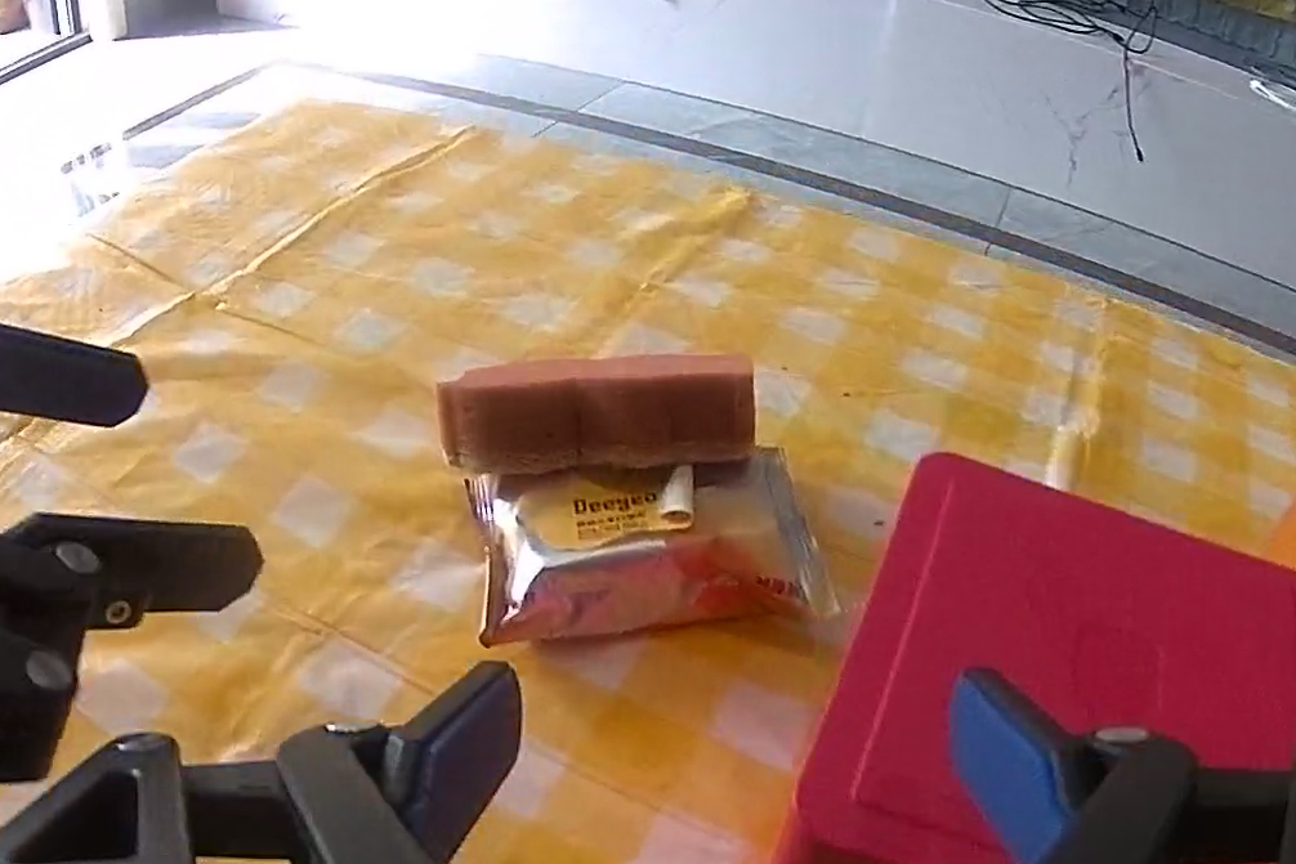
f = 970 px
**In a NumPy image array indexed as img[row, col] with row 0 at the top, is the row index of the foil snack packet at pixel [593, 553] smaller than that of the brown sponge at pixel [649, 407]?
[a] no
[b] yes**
a

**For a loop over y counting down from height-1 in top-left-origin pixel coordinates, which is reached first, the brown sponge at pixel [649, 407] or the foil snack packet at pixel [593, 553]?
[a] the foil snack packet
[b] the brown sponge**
a

